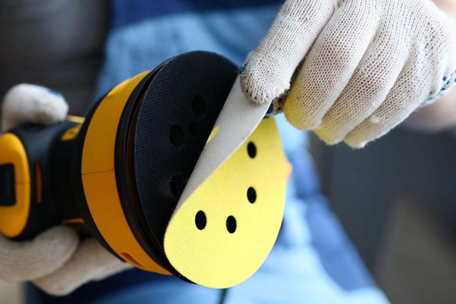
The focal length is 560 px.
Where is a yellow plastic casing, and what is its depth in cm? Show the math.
Location: (106, 178)
Edges: (103, 98), (124, 260)
Apparent size = sqrt((124 - 103)^2 + (260 - 98)^2) = 163 px
Actual size: about 8.8 cm
Depth = focal length * actual size / apparent size = 560 * 8.8 / 163 = 30.2 cm
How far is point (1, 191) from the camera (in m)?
0.350
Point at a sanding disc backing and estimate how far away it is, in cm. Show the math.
Location: (177, 130)
Edges: (147, 224), (203, 52)
Apparent size = sqrt((203 - 147)^2 + (224 - 52)^2) = 181 px
Actual size: about 9.7 cm
Depth = focal length * actual size / apparent size = 560 * 9.7 / 181 = 30.0 cm
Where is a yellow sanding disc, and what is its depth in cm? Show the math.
Location: (232, 214)
Edges: (192, 281), (278, 134)
Apparent size = sqrt((278 - 192)^2 + (281 - 134)^2) = 170 px
Actual size: about 9.4 cm
Depth = focal length * actual size / apparent size = 560 * 9.4 / 170 = 31.0 cm
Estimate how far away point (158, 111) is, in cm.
29.5
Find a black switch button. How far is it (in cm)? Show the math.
Location: (5, 185)
Edges: (4, 164), (6, 205)
Apparent size = sqrt((6 - 4)^2 + (205 - 164)^2) = 41 px
Actual size: about 2.6 cm
Depth = focal length * actual size / apparent size = 560 * 2.6 / 41 = 35.5 cm
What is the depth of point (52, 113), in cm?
38.4
